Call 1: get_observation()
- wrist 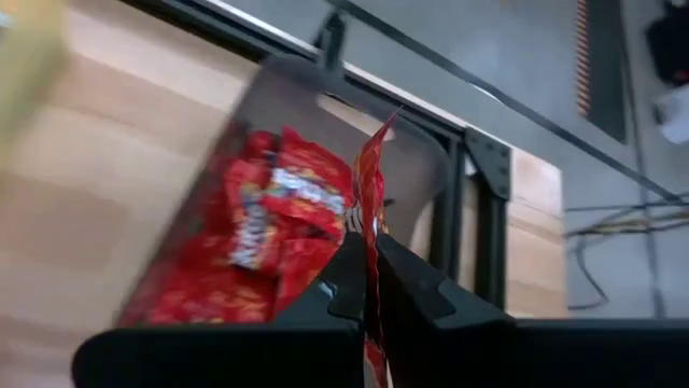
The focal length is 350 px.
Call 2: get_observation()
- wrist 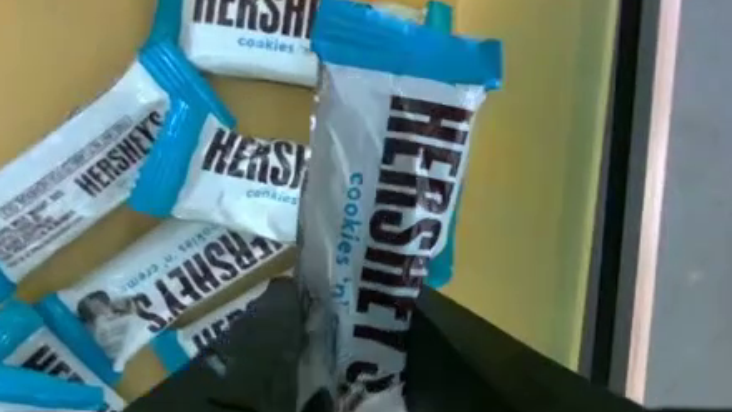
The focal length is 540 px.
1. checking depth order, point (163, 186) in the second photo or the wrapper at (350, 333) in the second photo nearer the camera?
The wrapper at (350, 333) in the second photo
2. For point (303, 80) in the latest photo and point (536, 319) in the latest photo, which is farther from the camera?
Point (536, 319) in the latest photo
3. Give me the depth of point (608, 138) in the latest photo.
0.20 meters
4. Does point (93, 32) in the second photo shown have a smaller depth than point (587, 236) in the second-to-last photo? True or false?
True
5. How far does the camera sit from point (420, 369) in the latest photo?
0.09 meters
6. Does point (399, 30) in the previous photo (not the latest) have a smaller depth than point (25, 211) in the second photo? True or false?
False
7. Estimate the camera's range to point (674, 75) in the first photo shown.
2.68 meters
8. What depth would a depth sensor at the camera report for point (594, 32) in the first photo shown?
2.56 meters
